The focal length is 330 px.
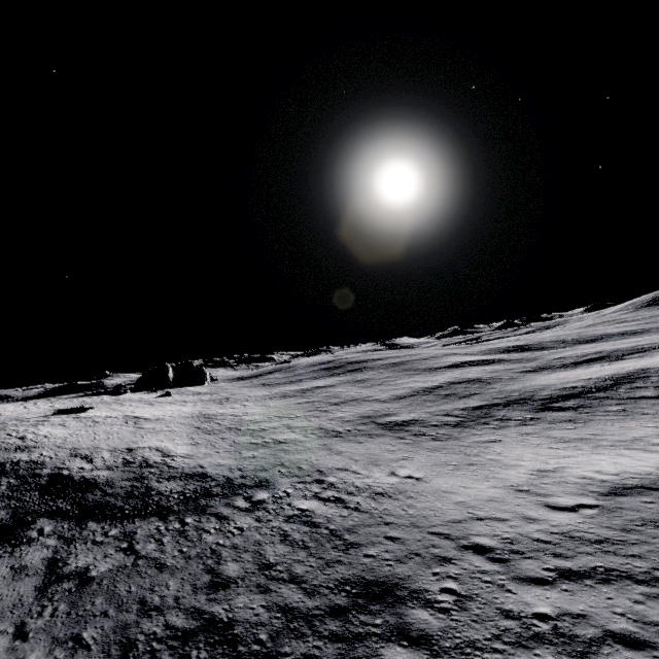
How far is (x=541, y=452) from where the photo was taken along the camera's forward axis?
20.7 meters

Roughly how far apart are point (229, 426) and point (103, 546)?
21845 mm

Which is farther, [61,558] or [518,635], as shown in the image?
[61,558]

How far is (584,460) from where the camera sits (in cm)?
1853

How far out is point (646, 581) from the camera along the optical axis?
986 cm

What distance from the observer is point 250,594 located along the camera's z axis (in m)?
12.5

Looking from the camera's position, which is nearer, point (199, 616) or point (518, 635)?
point (518, 635)

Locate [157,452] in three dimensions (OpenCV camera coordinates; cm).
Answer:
(-1594, 1137, 3045)

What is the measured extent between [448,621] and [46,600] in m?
16.2

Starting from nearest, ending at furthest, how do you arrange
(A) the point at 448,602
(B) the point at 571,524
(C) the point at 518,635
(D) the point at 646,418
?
(C) the point at 518,635, (A) the point at 448,602, (B) the point at 571,524, (D) the point at 646,418

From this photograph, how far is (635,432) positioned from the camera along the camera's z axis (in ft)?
68.5

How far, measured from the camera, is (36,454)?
95.6 feet

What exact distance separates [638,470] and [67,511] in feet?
108

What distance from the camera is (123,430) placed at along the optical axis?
1458 inches

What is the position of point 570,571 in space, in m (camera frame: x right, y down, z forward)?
(7.87, 7.90, 10.73)

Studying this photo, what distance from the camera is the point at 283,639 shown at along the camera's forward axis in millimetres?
10320

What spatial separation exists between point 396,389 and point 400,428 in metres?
20.1

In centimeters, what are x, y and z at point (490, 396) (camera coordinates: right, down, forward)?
(1808, 757, 3697)

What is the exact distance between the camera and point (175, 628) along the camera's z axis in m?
11.5

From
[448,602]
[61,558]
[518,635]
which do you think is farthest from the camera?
[61,558]

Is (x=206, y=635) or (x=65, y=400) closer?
(x=206, y=635)

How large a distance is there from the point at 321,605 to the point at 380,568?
101 inches

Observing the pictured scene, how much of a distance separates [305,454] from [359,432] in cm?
624
